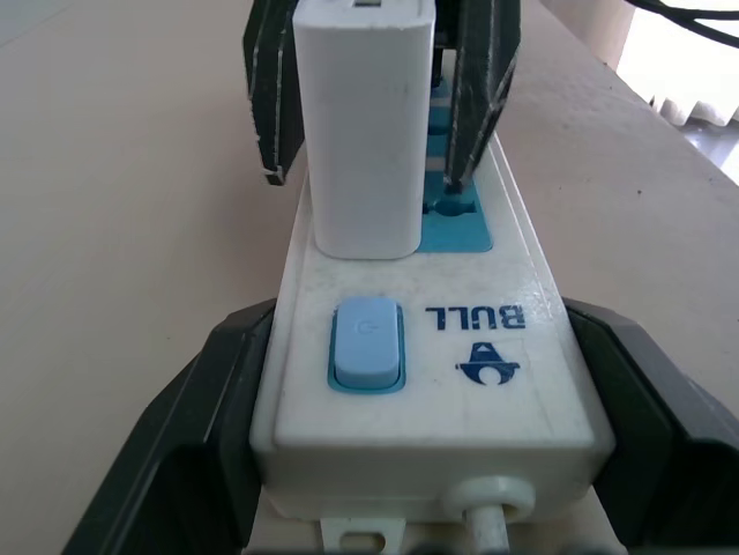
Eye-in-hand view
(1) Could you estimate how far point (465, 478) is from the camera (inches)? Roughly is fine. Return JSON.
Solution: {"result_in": 3}
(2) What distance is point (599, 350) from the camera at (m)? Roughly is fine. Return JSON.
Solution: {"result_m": 0.08}
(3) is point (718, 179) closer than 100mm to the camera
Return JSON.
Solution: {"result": false}
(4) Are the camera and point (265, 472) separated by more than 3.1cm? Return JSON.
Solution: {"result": true}
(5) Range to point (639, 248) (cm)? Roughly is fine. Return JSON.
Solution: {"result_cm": 15}
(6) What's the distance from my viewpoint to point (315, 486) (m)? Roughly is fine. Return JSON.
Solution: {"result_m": 0.08}
